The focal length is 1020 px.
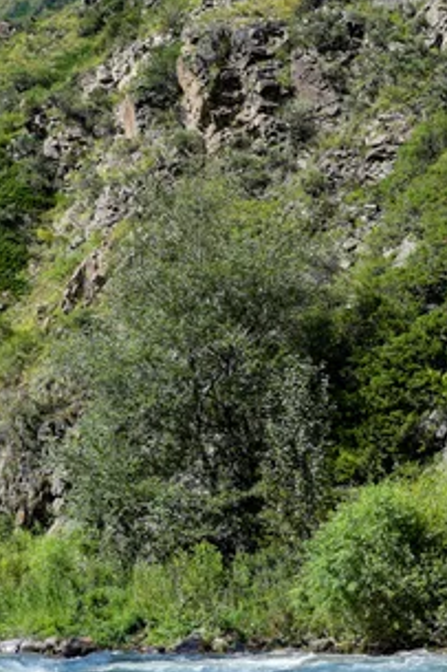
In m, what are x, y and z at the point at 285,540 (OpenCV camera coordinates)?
(1.68, 5.57, 27.61)

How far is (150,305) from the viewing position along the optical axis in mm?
32750

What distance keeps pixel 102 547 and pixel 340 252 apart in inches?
644

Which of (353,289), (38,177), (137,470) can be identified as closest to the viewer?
(137,470)

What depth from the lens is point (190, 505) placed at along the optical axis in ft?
94.9

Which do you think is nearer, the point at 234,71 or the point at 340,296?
the point at 340,296

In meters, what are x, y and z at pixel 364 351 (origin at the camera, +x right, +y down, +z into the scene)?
(4.65, 0.52, 33.76)

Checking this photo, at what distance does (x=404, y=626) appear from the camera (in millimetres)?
21839

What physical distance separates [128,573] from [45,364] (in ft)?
47.6

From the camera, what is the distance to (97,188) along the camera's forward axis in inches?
2170

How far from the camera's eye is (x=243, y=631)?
25.1 m

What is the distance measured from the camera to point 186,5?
205 feet

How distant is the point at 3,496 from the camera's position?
132ft

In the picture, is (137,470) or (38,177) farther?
(38,177)

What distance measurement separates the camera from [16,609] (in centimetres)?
3022

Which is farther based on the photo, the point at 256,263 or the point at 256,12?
the point at 256,12

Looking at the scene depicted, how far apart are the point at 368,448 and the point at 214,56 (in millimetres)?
28223

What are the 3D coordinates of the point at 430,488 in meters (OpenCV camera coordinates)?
(4.92, 3.61, 24.17)

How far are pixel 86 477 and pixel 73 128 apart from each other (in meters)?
37.1

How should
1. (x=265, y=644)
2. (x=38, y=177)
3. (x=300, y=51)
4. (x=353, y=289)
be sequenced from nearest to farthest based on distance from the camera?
(x=265, y=644) < (x=353, y=289) < (x=300, y=51) < (x=38, y=177)

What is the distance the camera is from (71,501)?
3112 cm

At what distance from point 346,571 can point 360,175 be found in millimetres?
26361

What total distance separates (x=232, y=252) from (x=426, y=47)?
71.5ft
